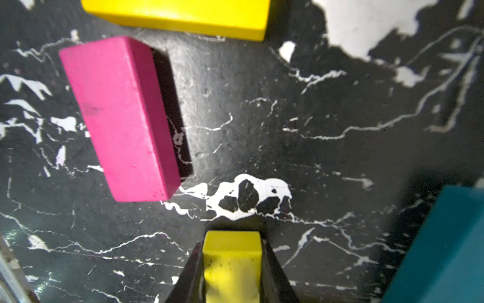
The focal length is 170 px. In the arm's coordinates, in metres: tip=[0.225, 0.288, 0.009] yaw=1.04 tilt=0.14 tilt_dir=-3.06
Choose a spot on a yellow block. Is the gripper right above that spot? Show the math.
Yellow block: at (232, 252)
Where the gripper would land: (236, 250)
Gap right in the picture ≈ -0.001 m
Gap up in the picture ≈ 0.013 m
Picture right, in the arm's axes = (cos(yaw), sin(yaw)) = (cos(1.04), sin(1.04)) = (0.506, 0.862)
Picture up, in the arm's axes = (-sin(yaw), cos(yaw)) = (-0.862, 0.506)
Move = gap right × picture right + gap up × picture up = -0.001 × (0.506, 0.862) + 0.013 × (-0.862, 0.506) = (-0.012, 0.006) m
Goal = tip + move = (0.225, 0.288) + (-0.012, 0.006) = (0.213, 0.294) m
Length of the move = √((-0.012)² + 0.006²) = 0.013 m
Lined up (within 0.02 m)? 0.013 < 0.02, so yes
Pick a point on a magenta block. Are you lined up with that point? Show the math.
Magenta block: at (120, 118)
Where the gripper would land: (236, 250)
Gap right in the picture ≈ -0.044 m
Gap up in the picture ≈ 0.069 m
Picture right, in the arm's axes = (cos(yaw), sin(yaw)) = (cos(1.04), sin(1.04)) = (0.506, 0.862)
Picture up, in the arm's axes = (-sin(yaw), cos(yaw)) = (-0.862, 0.506)
Move = gap right × picture right + gap up × picture up = -0.044 × (0.506, 0.862) + 0.069 × (-0.862, 0.506) = (-0.082, -0.003) m
Goal = tip + move = (0.225, 0.288) + (-0.082, -0.003) = (0.143, 0.285) m
Length of the move = √((-0.082)² + (-0.003)²) = 0.082 m
Lined up (within 0.02 m)? 0.082 ≥ 0.02, so no
